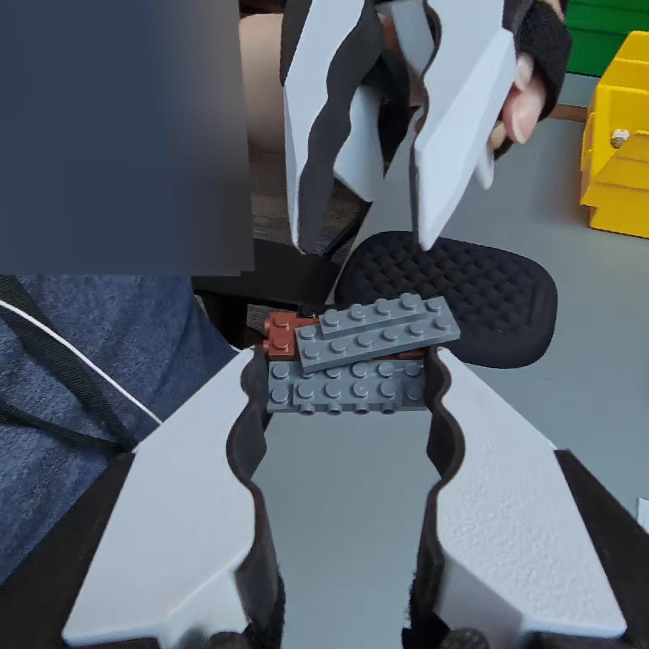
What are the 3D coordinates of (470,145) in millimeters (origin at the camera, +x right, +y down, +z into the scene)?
(43, -50, 141)

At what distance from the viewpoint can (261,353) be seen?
13.2 cm

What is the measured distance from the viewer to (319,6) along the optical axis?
0.19m

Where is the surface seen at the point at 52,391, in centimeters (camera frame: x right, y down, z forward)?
(-13.7, 3.8, 24.3)

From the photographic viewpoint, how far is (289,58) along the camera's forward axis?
0.616 feet

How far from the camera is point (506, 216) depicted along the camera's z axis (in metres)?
0.49

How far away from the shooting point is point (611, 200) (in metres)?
0.44

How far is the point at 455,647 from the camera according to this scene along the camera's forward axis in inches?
2.06

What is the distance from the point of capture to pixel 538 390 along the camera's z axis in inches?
13.50

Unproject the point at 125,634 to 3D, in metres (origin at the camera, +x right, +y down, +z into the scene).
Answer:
(-0.026, 0.042, 0.058)

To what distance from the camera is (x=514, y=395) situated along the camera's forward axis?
34.2 centimetres

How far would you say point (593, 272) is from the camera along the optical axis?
0.43 metres
